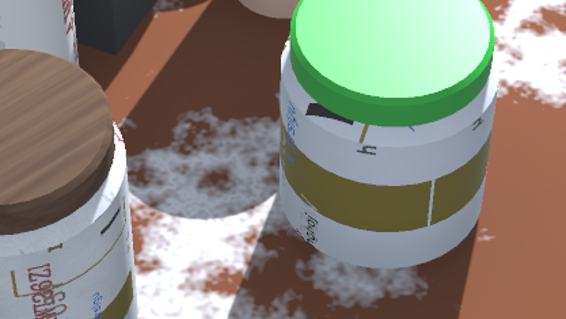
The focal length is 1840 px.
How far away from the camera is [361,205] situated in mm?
688

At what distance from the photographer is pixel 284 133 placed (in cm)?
70.0

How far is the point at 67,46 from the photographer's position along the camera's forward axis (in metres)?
0.744

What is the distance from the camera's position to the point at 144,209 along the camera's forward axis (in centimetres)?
74.0

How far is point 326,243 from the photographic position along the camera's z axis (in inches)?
28.10

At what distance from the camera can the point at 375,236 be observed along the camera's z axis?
70.0 cm

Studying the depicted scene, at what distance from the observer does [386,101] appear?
651 mm
